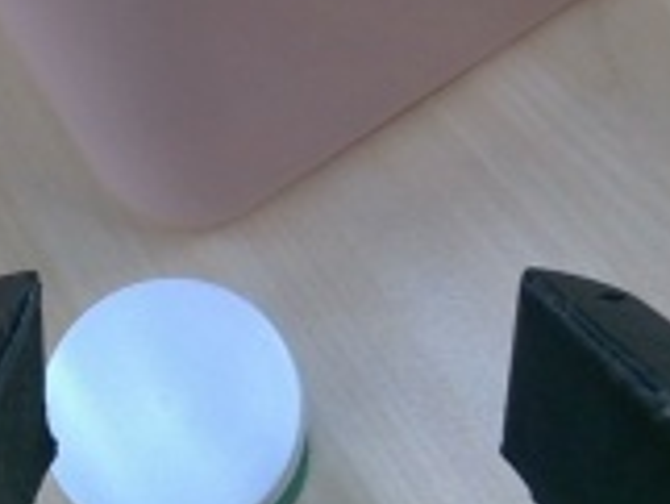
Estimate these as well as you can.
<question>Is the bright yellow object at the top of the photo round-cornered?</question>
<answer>Yes, but it's dull pink, not yellow</answer>
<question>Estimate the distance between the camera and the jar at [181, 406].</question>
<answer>13.3 cm</answer>
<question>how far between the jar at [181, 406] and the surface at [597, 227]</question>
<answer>10.7 cm</answer>
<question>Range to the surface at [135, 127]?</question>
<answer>15.1 cm</answer>
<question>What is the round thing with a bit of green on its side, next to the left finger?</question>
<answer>A container with a white lid</answer>
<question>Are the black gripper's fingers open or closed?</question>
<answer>Open</answer>
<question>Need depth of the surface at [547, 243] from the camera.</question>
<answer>20.1 cm</answer>
